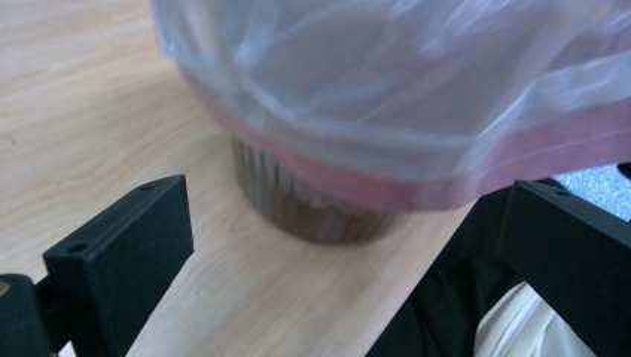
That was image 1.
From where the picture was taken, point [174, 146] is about 29.1 centimeters away.
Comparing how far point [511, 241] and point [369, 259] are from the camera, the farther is point [369, 259].
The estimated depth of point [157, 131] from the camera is 30.0 centimeters.
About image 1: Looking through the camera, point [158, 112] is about 31.7 centimeters away.
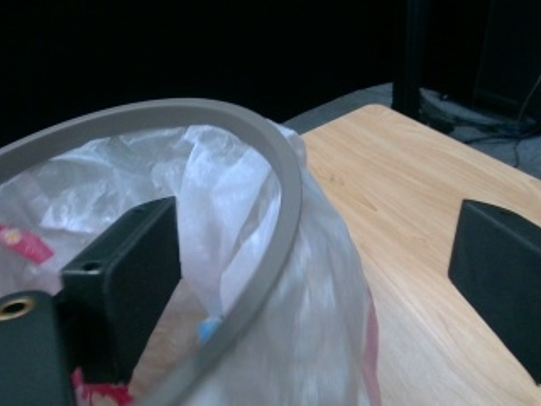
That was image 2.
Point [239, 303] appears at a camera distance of 10.7 centimeters.
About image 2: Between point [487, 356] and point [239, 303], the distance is 31.4 centimeters.
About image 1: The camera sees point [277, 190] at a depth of 22.3 centimeters.
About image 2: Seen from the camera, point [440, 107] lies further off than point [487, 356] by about 133.1 centimeters.
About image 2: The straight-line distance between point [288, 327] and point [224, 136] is 12.5 centimeters.
